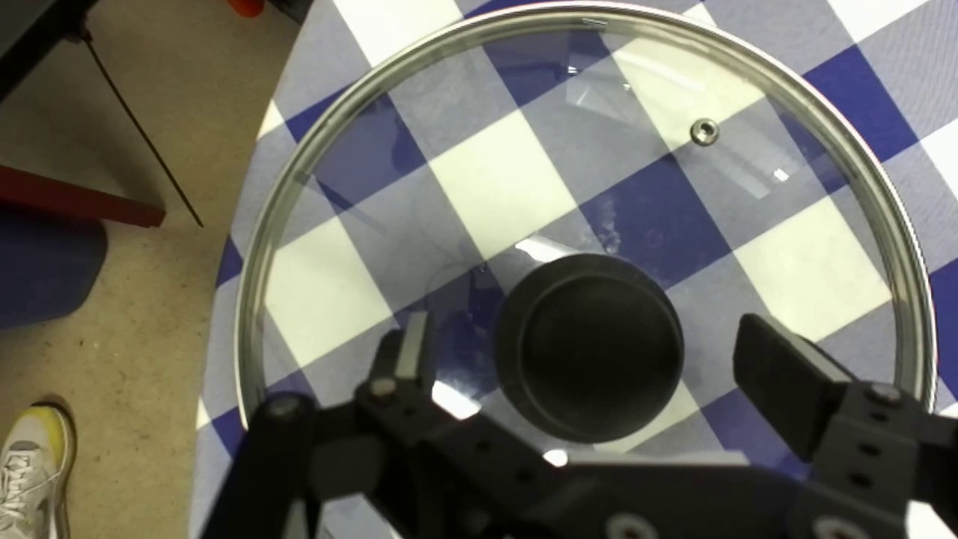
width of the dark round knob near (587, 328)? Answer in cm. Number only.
5.4
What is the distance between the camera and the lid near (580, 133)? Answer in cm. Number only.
20.8
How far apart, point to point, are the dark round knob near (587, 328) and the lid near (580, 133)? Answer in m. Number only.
0.086
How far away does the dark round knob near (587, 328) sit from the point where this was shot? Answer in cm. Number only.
15.6
